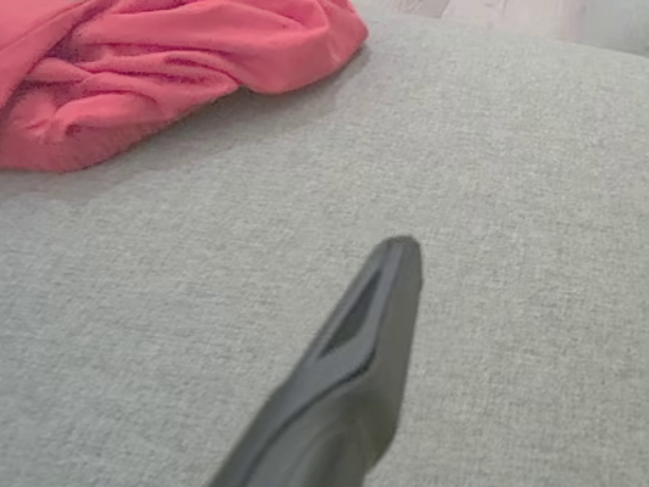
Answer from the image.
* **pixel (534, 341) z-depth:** 22.4 centimeters
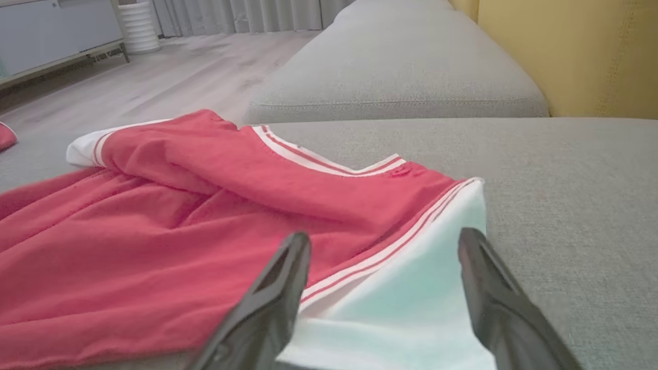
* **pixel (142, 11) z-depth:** 321.8 centimeters
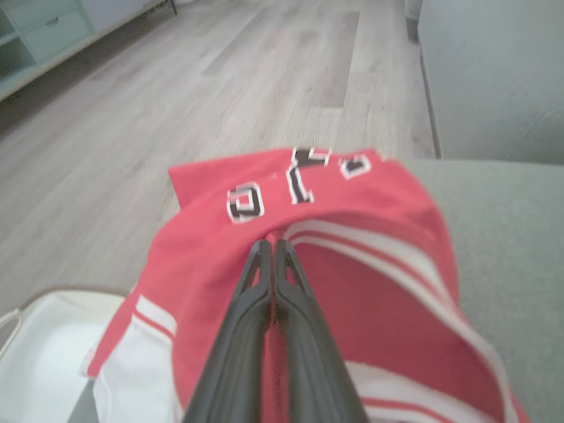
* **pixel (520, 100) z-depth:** 43.3 centimeters
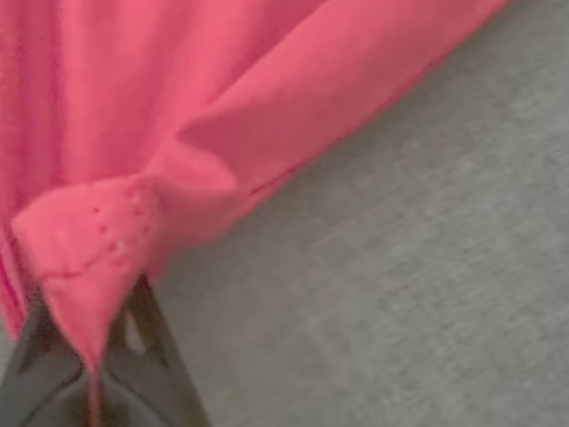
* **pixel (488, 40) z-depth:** 17.2 centimeters
